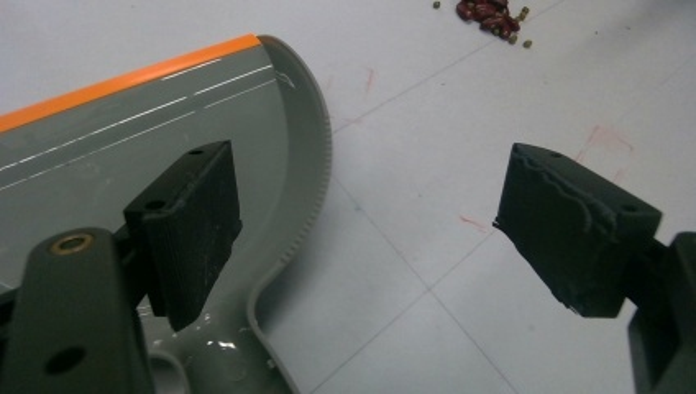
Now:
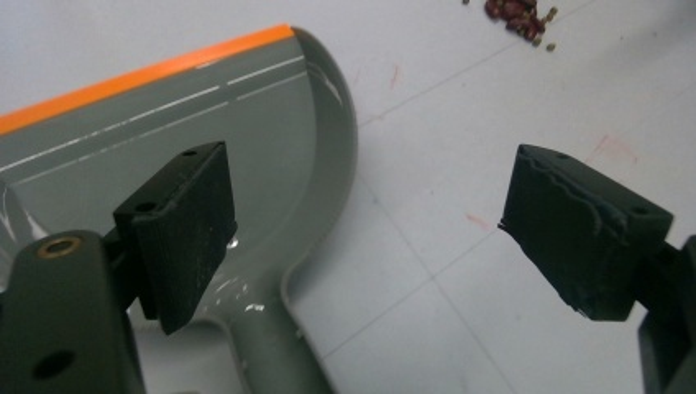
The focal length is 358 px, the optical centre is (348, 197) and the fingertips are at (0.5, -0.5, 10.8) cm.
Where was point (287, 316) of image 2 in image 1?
[258, 345]
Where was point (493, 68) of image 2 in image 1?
[471, 66]
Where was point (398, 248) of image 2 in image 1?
[387, 259]
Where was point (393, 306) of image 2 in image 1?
[386, 326]
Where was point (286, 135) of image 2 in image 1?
[257, 144]
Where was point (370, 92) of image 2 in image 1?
[344, 96]
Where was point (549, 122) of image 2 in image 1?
[535, 116]
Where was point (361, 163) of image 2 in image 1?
[340, 169]
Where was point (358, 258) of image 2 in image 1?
[342, 273]
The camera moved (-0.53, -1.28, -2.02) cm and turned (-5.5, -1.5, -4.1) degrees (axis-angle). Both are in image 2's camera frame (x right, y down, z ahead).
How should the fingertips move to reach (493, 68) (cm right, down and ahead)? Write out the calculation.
Same point in image 1: (471, 66)
Lens distortion: small
Without the rotation = (471, 66) rotated by (5.5, 1.5, 4.1) degrees = (498, 34)
Disparity in y = 34 − 68 = -34 px
Pixels from centre = 34 − 197 = -163 px
Depth = (focal length × move down − pixels from centre × move ahead) ÷ disparity = (358 × (-1.28) − (-163) × (-2.02)) ÷ (-34) = (-458.24 − 329.26) ÷ (-34) = -787.5 ÷ (-34) = 23.2 cm
Right of the camera = (x − centre x) × depth ÷ focal length = (493 − 348) × 23.2 ÷ 358 = 9.4 cm
Down from the camera = (y − centre y) × depth ÷ focal length = (68 − 197) × 23.2 ÷ 358 = -8.4 cm
From the fingertips = (right, down, depth) − fingertips = (9.4, -8.4, 23.2) − (0.5, -0.5, 10.8) = (8.9, -7.9, 12.4) cm
Between the fingers? no
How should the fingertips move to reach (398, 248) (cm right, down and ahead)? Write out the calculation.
Same point in image 1: (387, 259)
Lens distortion: small
Without the rotation = (387, 259) rotated by (5.5, 1.5, 4.1) degrees = (393, 227)
Disparity in y = 227 − 248 = -21 px
Pixels from centre = 227 − 197 = 30 px
Depth = (focal length × move down − pixels from centre × move ahead) ÷ disparity = (358 × (-1.28) − 30 × (-2.02)) ÷ (-21) = (-458.24 − (-60.6)) ÷ (-21) = -397.64 ÷ (-21) = 18.9 cm
Right of the camera = (x − centre x) × depth ÷ focal length = (398 − 348) × 18.9 ÷ 358 = 2.6 cm
Down from the camera = (y − centre y) × depth ÷ focal length = (248 − 197) × 18.9 ÷ 358 = 2.7 cm
From the fingertips = (right, down, depth) − fingertips = (2.6, 2.7, 18.9) − (0.5, -0.5, 10.8) = (2.1, 3.2, 8.1) cm
Between the fingers? no
